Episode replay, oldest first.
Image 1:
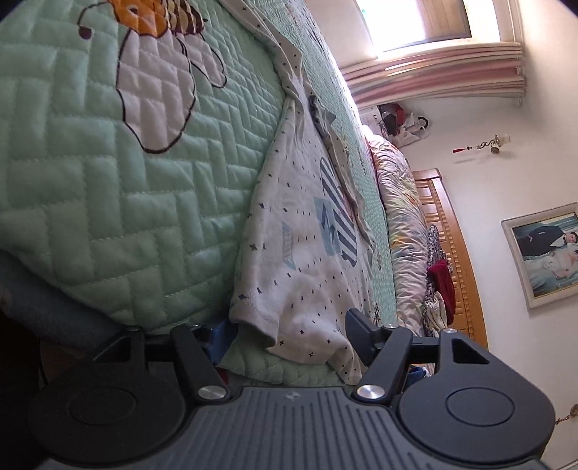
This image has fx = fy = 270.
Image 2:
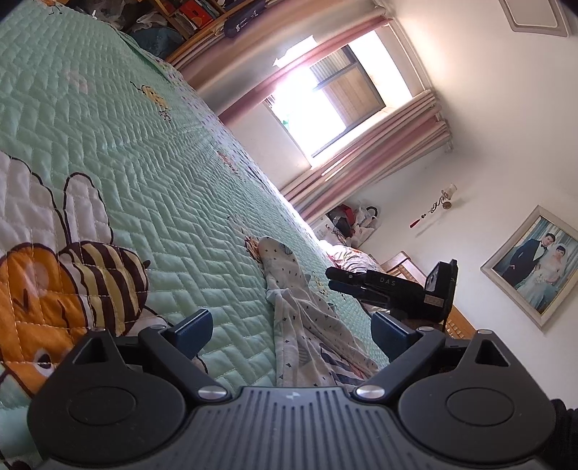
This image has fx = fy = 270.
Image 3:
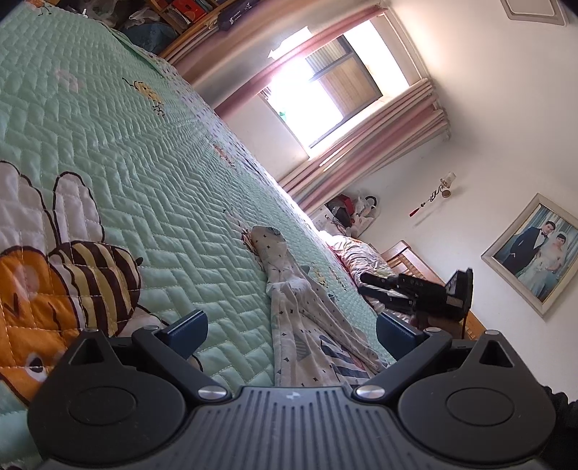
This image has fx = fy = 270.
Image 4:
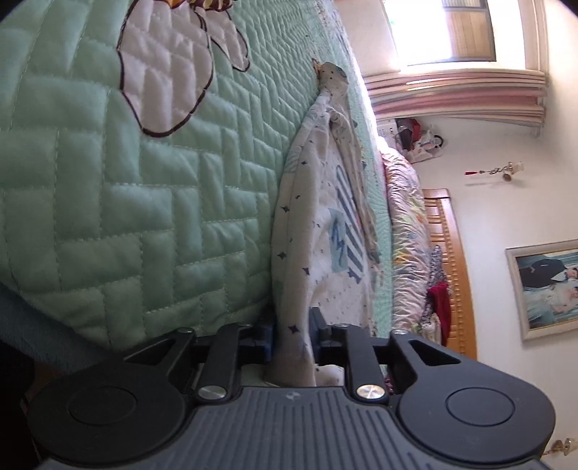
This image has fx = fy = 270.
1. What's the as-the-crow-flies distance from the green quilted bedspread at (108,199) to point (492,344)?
204.9 cm.
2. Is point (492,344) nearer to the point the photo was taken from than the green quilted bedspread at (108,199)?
No.
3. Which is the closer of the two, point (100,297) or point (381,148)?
Point (100,297).
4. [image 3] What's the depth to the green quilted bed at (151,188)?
21.5 cm.
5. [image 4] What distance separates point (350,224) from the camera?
35.3 cm.
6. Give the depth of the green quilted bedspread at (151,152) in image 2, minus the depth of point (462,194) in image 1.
-168.8 cm.
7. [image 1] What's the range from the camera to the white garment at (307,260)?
23.1 cm.
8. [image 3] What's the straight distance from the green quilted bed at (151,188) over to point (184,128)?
31.0 cm.
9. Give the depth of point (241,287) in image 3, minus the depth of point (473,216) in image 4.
-167.9 cm.
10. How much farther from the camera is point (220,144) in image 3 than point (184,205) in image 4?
68.9 cm.
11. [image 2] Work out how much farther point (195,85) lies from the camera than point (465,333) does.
31.8 cm.
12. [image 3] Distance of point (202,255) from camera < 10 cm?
No.
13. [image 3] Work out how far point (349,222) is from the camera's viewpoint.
268.3 cm.
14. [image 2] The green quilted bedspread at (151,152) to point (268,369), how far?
25.5 cm.
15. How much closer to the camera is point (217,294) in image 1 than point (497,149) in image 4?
196.1 cm.
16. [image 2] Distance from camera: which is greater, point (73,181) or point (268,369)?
Point (268,369).
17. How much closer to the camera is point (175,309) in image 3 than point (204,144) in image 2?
39.8 cm.
